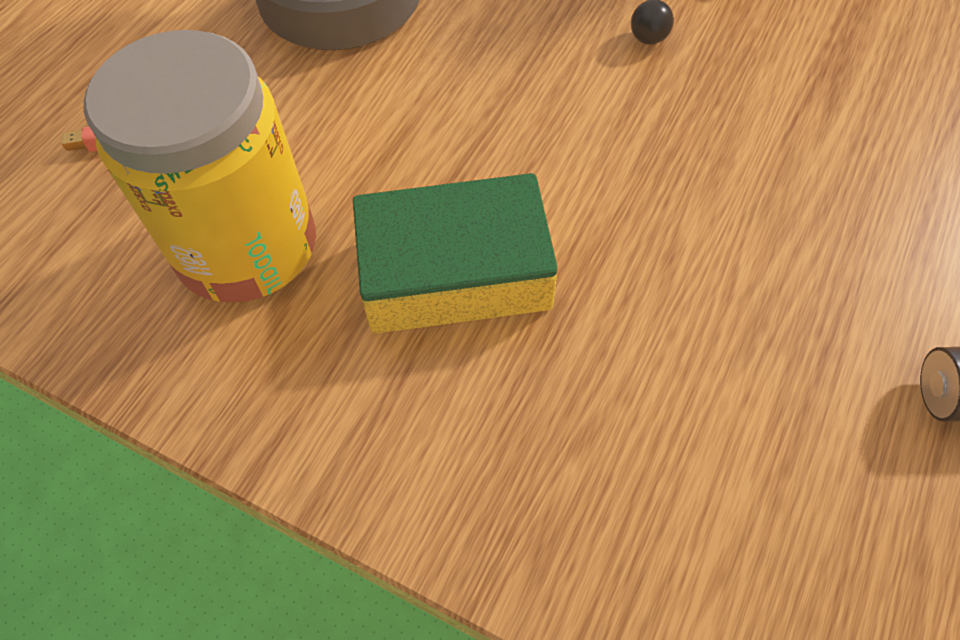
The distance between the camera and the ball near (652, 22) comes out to 46.2 cm.
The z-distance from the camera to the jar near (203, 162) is 31.1 cm.
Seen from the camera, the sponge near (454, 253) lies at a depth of 36.4 cm.
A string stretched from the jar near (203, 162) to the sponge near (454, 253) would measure 11.5 cm.
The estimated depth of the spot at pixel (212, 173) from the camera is 31.6 cm.
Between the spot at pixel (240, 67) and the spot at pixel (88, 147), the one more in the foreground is the spot at pixel (240, 67).
